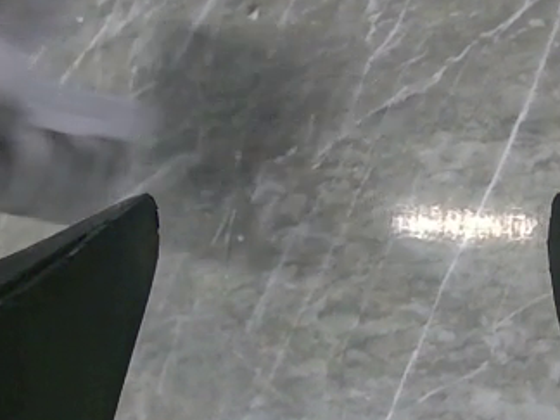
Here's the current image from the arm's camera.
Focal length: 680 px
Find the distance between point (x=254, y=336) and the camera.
0.443 metres
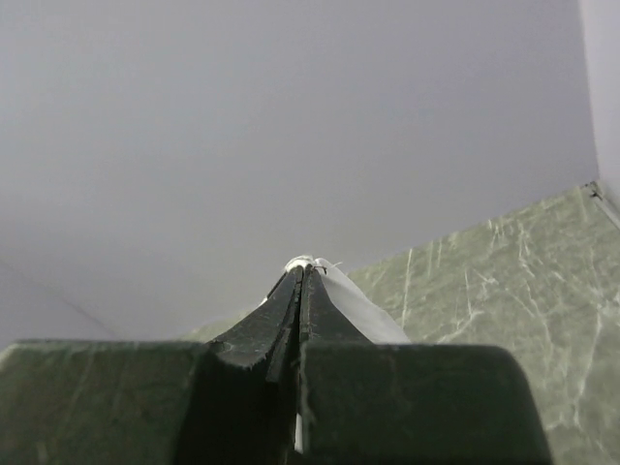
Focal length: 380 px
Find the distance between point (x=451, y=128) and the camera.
0.631 metres
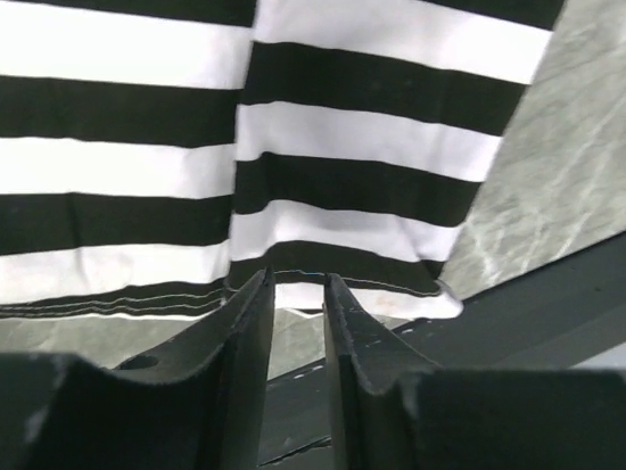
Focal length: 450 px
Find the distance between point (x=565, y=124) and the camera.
0.193 metres
